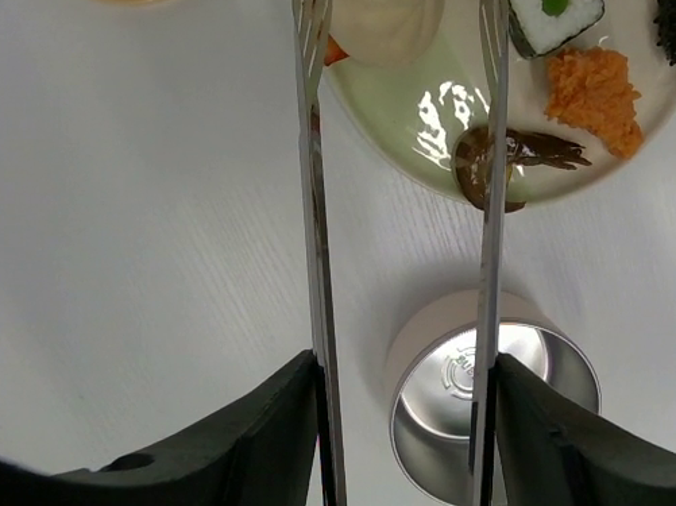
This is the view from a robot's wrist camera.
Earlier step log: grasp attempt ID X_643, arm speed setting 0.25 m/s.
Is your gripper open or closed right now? Your gripper is open, with a clear gap between its two fingers.
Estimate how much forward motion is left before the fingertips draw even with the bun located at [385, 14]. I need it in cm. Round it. 15
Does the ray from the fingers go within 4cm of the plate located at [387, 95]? yes
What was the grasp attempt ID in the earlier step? The grasp attempt ID was X_643.
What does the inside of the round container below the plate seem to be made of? It seems to be made of shiny metal.
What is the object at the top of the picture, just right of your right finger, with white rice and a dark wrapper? It looks like a piece of sushi roll.
